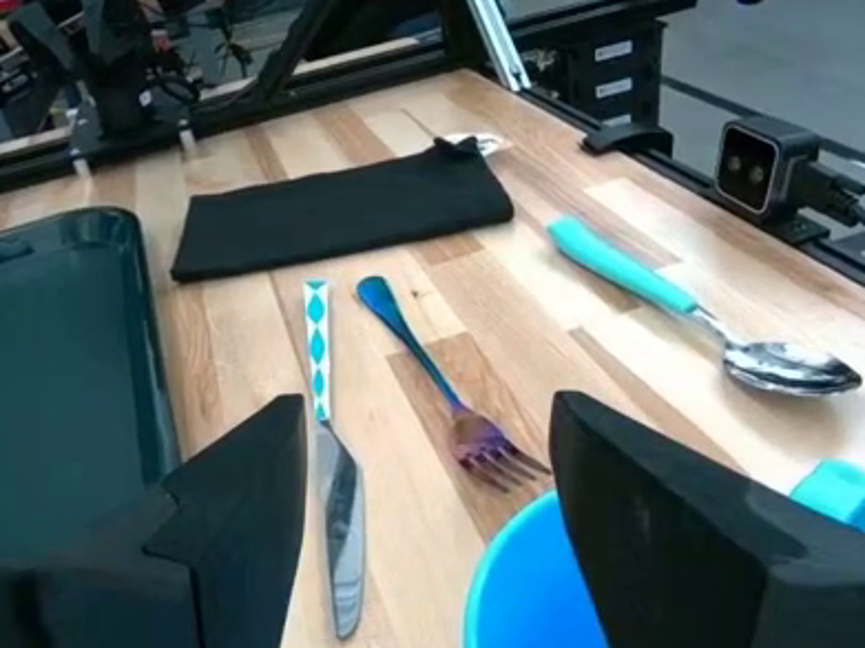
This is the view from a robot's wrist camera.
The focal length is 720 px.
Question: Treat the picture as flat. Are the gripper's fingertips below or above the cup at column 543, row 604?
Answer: above

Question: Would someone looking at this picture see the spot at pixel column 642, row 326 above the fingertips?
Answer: yes

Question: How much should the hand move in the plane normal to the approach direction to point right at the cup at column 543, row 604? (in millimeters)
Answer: 32mm right and 72mm down

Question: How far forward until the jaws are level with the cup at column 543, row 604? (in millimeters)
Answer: 41mm

